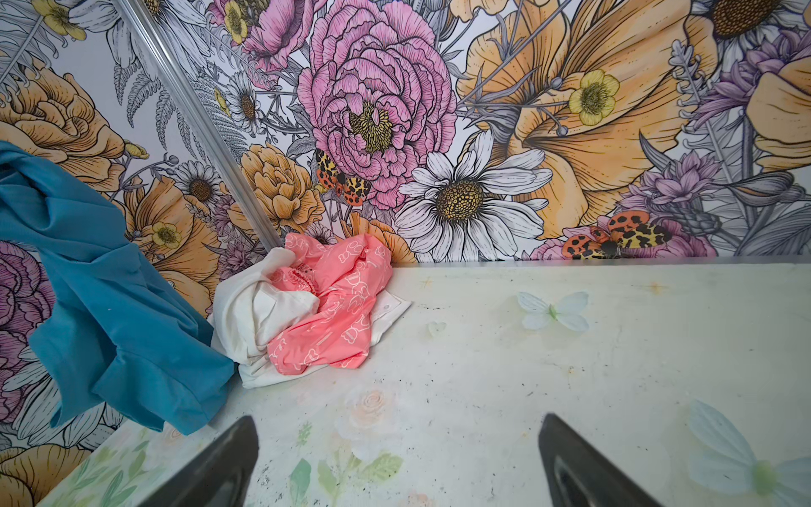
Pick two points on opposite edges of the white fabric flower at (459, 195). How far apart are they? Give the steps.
Actual span ≈ 28.9 cm
Edges: (400, 187), (544, 207)
Span in pixels = √((544 − 400)² + (207 − 187)²) = 145 px
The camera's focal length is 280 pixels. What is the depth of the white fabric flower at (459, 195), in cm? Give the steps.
Depth = focal length × actual span / span in pixels = 280 × 28.9 / 145 = 55.8 cm
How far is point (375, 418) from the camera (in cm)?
40.5
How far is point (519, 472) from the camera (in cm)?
30.0
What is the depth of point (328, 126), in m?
0.619
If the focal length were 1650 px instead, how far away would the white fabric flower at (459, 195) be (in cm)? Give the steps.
Depth = focal length × actual span / span in pixels = 1650 × 28.9 / 145 = 328.9 cm
